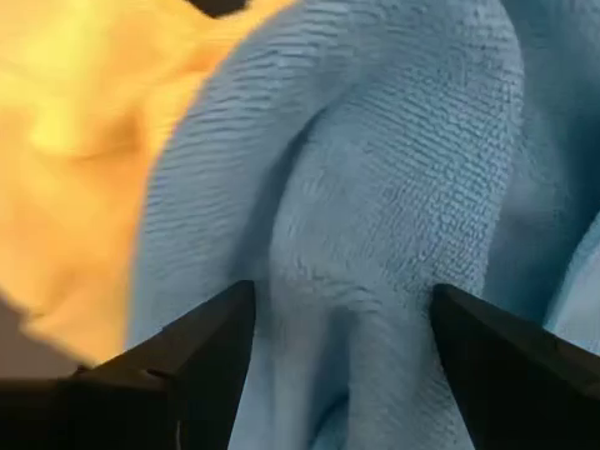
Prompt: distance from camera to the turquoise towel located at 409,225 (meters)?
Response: Roughly 0.102 m.

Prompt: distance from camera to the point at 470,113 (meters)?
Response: Roughly 0.097 m.

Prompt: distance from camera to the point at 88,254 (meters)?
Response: Roughly 0.148 m.

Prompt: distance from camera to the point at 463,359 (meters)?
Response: Roughly 0.089 m.

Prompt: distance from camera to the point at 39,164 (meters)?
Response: Roughly 0.156 m.

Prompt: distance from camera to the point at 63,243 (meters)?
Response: Roughly 0.153 m.

